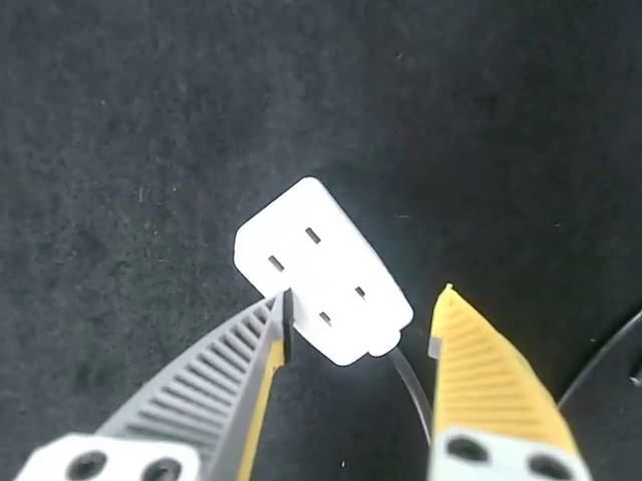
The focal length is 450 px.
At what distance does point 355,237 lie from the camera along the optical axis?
124 mm

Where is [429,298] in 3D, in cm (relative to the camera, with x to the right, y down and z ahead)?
(3.7, 2.0, 15.1)

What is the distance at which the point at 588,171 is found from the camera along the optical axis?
14.8cm

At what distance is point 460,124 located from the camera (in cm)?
14.1

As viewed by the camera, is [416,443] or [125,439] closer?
[125,439]

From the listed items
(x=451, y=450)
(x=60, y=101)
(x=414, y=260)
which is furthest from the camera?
(x=414, y=260)

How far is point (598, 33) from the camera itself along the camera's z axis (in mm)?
141

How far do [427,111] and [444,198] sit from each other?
0.091ft

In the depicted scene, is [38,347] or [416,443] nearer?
[38,347]

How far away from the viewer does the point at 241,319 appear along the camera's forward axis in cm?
11.2

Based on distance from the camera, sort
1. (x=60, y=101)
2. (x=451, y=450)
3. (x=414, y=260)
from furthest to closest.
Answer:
(x=414, y=260) → (x=60, y=101) → (x=451, y=450)

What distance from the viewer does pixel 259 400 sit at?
9.7 cm

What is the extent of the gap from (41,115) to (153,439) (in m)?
0.10

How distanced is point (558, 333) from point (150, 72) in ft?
0.51

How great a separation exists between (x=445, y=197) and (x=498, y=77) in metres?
0.04

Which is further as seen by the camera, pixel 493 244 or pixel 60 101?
pixel 493 244

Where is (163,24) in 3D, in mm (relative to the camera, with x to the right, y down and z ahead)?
(-42, -58, 123)

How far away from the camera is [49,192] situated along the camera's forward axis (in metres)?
0.13

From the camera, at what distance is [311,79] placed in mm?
133

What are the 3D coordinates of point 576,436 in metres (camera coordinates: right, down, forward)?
(0.094, 0.072, 0.166)

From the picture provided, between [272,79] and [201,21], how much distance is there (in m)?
0.02

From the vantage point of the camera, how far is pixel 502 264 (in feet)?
0.49
